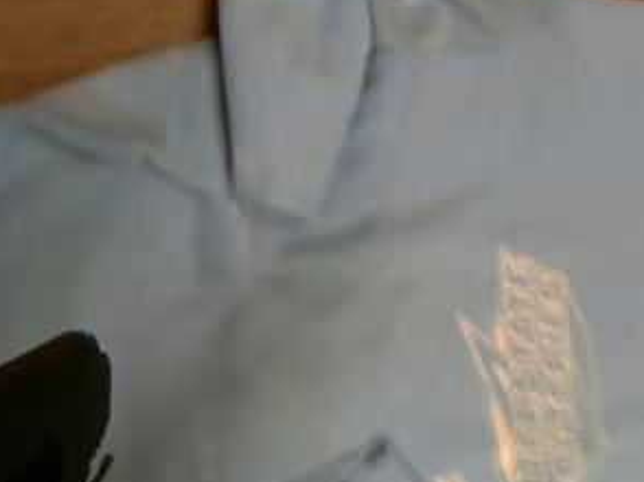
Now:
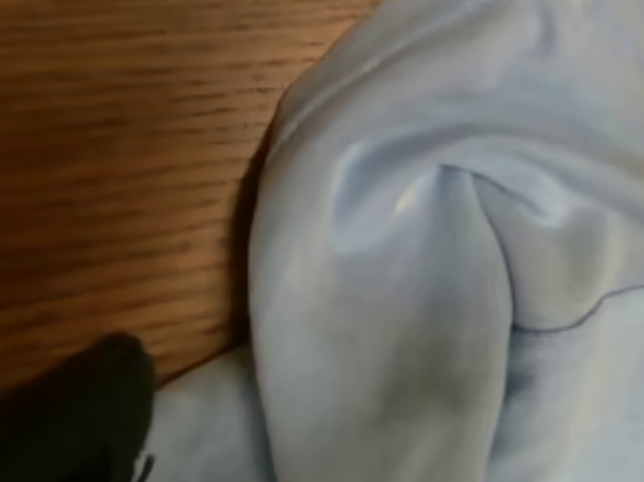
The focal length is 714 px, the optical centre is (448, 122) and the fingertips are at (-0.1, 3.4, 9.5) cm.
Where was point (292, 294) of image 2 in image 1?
[242, 6]
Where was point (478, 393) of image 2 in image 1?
[345, 74]
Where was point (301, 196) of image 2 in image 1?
out of view
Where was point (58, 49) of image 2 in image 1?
out of view
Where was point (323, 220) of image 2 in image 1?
out of view
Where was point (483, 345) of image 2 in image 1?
[351, 50]
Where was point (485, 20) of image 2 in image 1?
out of view
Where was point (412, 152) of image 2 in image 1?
out of view
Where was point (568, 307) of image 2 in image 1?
[408, 45]
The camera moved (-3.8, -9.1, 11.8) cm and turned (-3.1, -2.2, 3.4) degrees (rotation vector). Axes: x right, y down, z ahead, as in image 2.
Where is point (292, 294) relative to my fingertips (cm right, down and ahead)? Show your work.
Same point in image 1: (242, 6)
Lens distortion: small
Without the rotation = (242, 6) rotated by (3.1, 2.2, -3.4) degrees = (262, -21)
Disparity in y = -21 - 294 = -315 px
Pixels from centre = -21 - 122 = -143 px
Depth = (focal length * move down - pixels from centre * move ahead) / disparity = (714 * (-9.1) - (-143) * 11.8) / (-315) = (-6497.4 - (-1687.4)) / (-315) = -4810 / (-315) = 15.3 cm
Right of the camera = (x - centre x) * depth / focal length = (292 - 448) * 15.3 / 714 = -3.3 cm
Down from the camera = (y - centre y) * depth / focal length = (294 - 122) * 15.3 / 714 = 3.7 cm
Offset = (right, down, depth) - fingertips = (-3.3, 3.7, 15.3) - (-0.1, 3.4, 9.5) = (-3.2, 0.3, 5.8) cm
Between the fingers? no
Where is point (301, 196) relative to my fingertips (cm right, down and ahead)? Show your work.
Same point in image 1: out of view, so can't triangulate
Depth: about 16.0 cm
Right of the camera = (x - centre x) * depth / focal length = (301 - 448) * 16.0 / 714 = -3.3 cm
Down from the camera = (y - centre y) * depth / focal length = (196 - 122) * 16.0 / 714 = 1.7 cm
Offset = (right, down, depth) - fingertips = (-3.3, 1.7, 16.0) - (-0.1, 3.4, 9.5) = (-3.2, -1.7, 6.5) cm
Between the fingers? no
